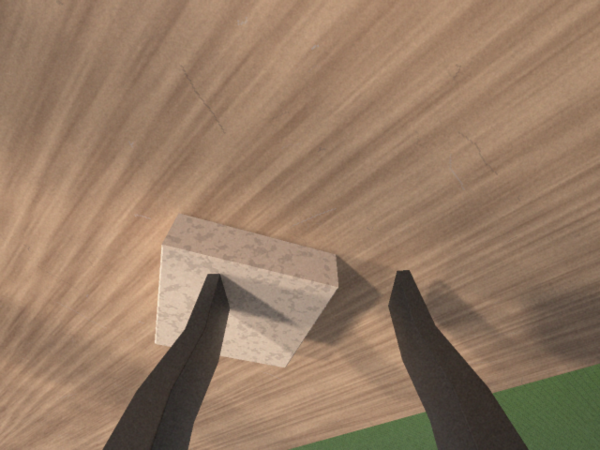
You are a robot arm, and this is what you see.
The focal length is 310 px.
Does the surface at (455, 107) appear closer to the camera than the box at (253, 284) in this picture?
yes

what is distance of the surface at (310, 8) to the camera
around 8.4 cm

Let me know the depth of the surface at (11, 52).
around 9.2 cm

Depth estimate for the surface at (424, 109), please.
around 10.0 cm

